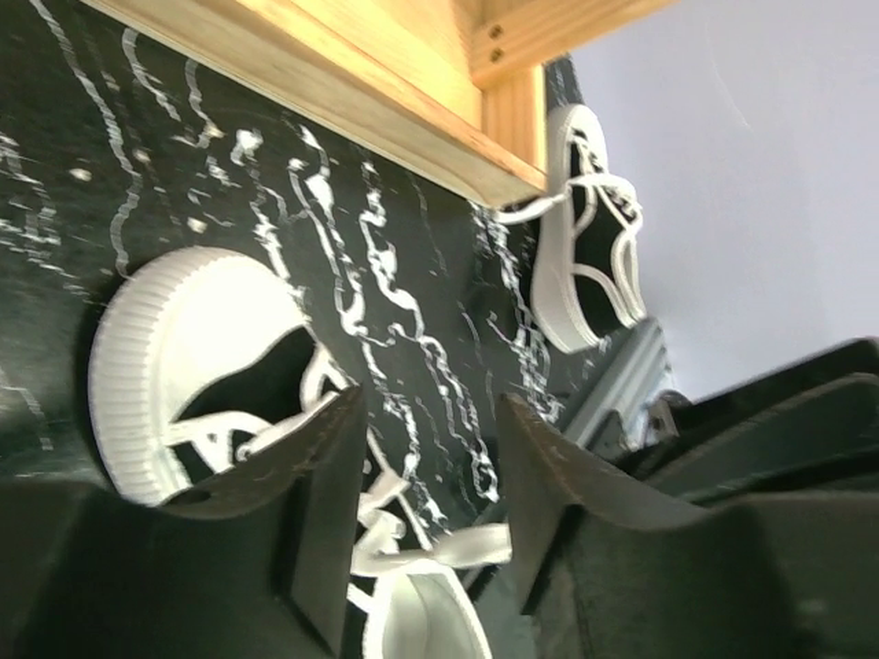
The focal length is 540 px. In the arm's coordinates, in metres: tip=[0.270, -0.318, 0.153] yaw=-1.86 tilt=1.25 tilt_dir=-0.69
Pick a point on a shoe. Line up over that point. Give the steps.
Shoe: at (209, 367)
Going straight down, the gripper lands at: (245, 413)
Offset right in the picture ~ -0.016 m
Offset up in the picture ~ 0.017 m
Picture right, in the arm's axes = (cos(yaw), sin(yaw)) = (cos(-1.86), sin(-1.86)) = (-0.285, -0.958)
Picture up, in the arm's axes = (-sin(yaw), cos(yaw)) = (0.958, -0.285)
Move = offset right * picture right + offset up * picture up = -0.016 * (-0.285, -0.958) + 0.017 * (0.958, -0.285) = (0.021, 0.010) m
New position = tip + move = (0.270, -0.318) + (0.021, 0.010) = (0.291, -0.308) m
Distance to move = sqrt(0.021**2 + 0.010**2) = 0.023 m
Lined up before the move (within 0.02 m)? 0.023 >= 0.02, so no
